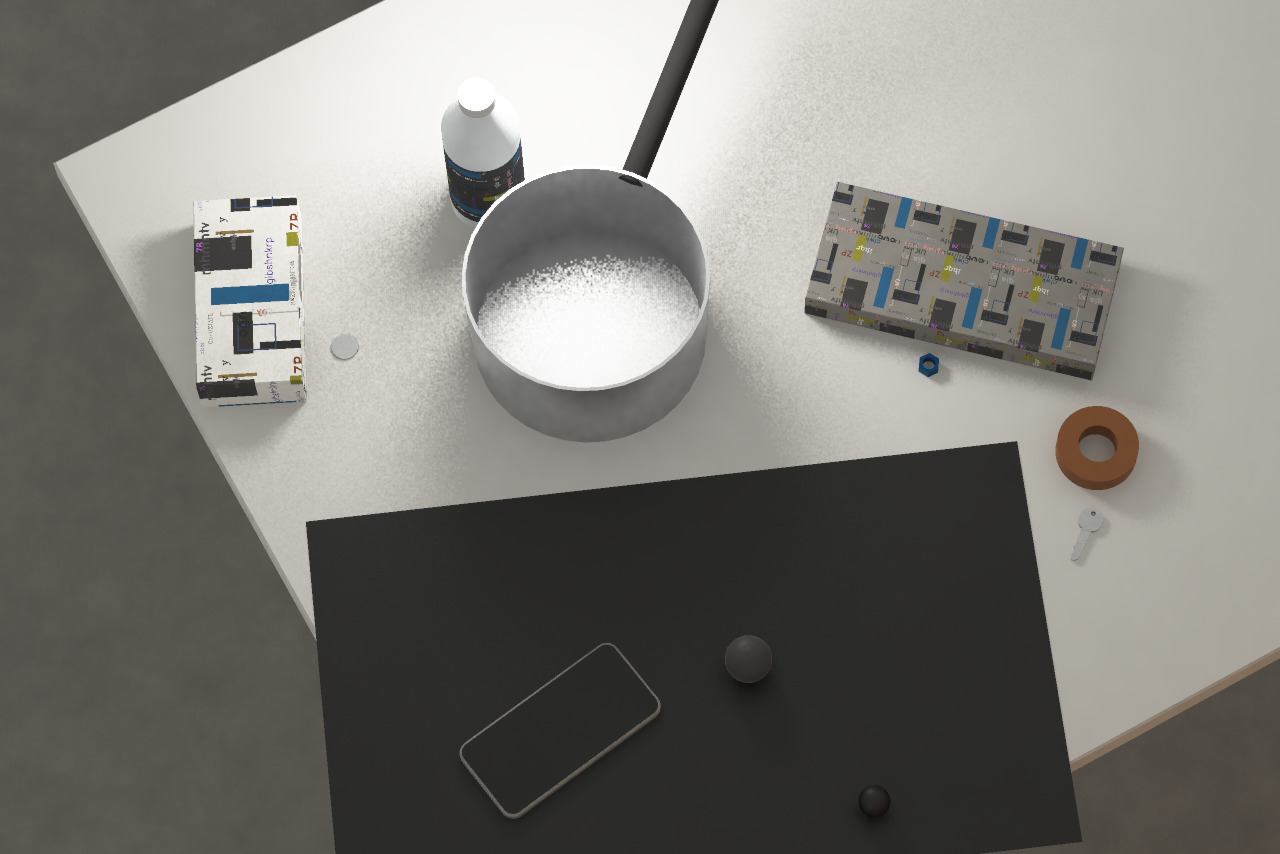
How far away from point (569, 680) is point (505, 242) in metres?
0.377

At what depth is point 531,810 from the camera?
10.537 ft

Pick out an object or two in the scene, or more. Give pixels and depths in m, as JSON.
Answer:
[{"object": "nut", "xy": [930, 359], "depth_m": 3.350}, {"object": "phone", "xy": [559, 730], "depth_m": 3.228}]

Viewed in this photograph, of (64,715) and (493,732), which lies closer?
(493,732)

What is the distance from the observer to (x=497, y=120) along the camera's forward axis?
3269mm

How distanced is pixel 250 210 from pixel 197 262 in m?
0.063

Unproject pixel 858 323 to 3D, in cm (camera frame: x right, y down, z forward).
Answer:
(18.1, -8.6, 336.3)

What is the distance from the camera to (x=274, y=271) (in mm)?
3347

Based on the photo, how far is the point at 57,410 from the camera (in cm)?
436.0

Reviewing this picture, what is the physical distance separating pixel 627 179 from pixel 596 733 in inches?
17.78

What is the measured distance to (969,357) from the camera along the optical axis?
335.5 centimetres

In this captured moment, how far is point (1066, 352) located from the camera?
3.320 meters

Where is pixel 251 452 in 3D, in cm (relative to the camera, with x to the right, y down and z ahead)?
(-31.9, 2.1, 333.4)

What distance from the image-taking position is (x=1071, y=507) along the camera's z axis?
10.837 ft

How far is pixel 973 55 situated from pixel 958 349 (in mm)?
274

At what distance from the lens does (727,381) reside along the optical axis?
3.351 meters

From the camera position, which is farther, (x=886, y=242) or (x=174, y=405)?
(x=174, y=405)
